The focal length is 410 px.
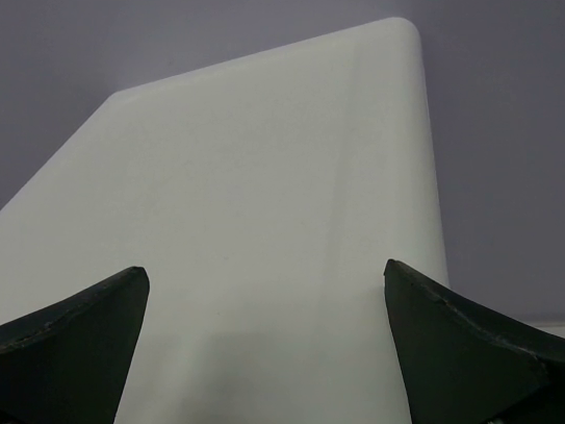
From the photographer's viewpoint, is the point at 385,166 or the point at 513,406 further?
the point at 385,166

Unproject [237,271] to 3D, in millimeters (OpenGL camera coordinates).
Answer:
(-21, -28, -194)

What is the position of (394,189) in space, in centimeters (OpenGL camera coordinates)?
(5.4, 1.1, -19.7)

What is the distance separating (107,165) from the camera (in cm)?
31.9

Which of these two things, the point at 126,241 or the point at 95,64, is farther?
the point at 95,64

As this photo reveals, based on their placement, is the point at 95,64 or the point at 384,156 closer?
the point at 384,156

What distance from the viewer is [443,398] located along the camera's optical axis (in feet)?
0.312

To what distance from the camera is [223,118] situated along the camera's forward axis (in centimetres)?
30.4

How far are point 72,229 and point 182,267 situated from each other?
0.355 ft

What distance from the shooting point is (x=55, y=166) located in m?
0.348

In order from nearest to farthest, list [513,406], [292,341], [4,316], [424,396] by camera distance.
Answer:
[513,406], [424,396], [292,341], [4,316]

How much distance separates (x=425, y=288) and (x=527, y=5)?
28.6 centimetres

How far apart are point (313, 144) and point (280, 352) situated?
0.129 meters

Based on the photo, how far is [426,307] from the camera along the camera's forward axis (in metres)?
0.106

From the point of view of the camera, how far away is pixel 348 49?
1.023 ft

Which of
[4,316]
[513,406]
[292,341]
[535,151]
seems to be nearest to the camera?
[513,406]

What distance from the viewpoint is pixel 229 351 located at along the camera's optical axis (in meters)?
0.165

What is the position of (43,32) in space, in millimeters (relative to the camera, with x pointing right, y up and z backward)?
(-228, 171, -390)

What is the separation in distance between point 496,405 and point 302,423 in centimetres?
8.1

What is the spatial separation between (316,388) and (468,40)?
0.988 feet

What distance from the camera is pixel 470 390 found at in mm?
82

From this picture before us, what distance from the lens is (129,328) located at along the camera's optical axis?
0.424 ft

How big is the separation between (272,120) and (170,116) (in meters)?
0.106
